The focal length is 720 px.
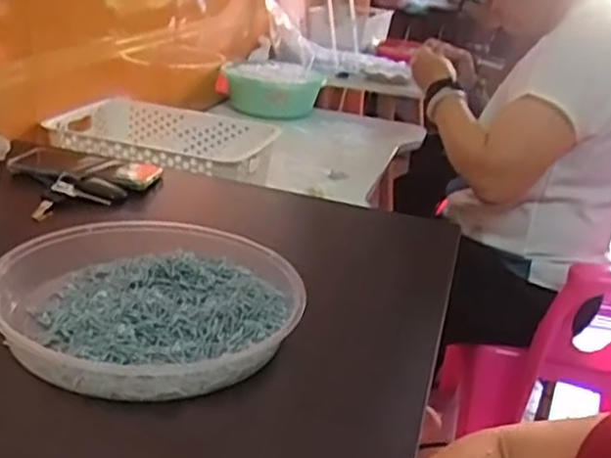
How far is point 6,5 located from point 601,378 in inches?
44.14

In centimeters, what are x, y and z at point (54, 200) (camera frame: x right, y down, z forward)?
(-27.0, -3.1, 77.4)

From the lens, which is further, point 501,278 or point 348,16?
point 348,16

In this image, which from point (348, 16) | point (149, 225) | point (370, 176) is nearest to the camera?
point (149, 225)

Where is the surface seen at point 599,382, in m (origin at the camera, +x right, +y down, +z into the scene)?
(0.506, 0.264, 1.230)

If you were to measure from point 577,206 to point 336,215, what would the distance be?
0.551 m

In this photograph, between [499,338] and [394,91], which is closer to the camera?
[499,338]

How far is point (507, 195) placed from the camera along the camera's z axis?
120.3cm

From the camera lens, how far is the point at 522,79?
3.652 feet

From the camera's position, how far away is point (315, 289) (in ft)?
2.761

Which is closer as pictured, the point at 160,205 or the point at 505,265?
the point at 160,205

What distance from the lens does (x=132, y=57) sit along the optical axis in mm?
1674

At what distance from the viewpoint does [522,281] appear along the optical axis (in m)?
1.182

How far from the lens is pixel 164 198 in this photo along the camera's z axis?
33.47 inches

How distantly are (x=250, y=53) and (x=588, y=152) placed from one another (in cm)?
107.7

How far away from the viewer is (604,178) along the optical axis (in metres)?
1.214

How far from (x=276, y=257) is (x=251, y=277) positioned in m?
0.028

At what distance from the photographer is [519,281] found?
1184 millimetres

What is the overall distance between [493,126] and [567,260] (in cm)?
27.8

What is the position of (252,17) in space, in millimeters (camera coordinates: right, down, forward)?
(-143, -567, 1921)

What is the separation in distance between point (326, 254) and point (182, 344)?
34.0cm

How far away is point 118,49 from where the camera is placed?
1663mm

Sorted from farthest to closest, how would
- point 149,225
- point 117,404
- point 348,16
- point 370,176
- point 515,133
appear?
point 348,16
point 370,176
point 515,133
point 149,225
point 117,404
